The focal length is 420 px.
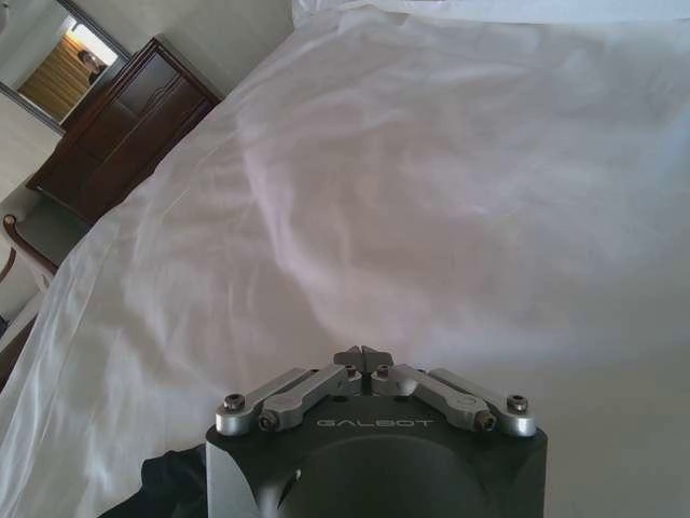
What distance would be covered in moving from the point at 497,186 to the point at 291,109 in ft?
1.373

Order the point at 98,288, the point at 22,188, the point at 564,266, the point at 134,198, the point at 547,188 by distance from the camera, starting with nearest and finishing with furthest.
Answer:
the point at 564,266
the point at 547,188
the point at 98,288
the point at 134,198
the point at 22,188

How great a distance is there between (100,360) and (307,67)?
571 mm

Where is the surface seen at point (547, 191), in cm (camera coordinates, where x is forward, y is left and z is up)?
(24.2, -11.9, 4.1)

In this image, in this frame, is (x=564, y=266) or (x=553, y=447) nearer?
(x=553, y=447)

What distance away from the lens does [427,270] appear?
0.879ft

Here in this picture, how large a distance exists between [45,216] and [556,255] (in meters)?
3.081

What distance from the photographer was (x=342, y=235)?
346 mm

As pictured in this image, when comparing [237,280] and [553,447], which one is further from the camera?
[237,280]

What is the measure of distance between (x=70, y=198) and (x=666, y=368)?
3047 mm

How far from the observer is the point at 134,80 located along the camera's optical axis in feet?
7.802

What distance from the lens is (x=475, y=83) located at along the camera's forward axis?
35.7 cm

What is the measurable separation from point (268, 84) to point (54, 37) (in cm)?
251.2

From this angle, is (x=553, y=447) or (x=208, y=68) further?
(x=208, y=68)

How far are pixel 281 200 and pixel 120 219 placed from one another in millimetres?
765

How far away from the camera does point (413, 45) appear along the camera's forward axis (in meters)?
0.494

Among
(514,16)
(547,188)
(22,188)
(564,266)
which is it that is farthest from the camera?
(22,188)

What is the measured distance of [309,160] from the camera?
0.463 m

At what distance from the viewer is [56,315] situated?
872mm

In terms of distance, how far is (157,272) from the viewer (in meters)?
0.599

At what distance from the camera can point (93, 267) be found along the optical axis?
0.907 meters

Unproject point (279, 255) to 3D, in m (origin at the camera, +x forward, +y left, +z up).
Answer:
(0.406, 0.058, 0.007)

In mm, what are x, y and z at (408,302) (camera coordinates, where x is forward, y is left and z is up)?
(264, -42, -25)
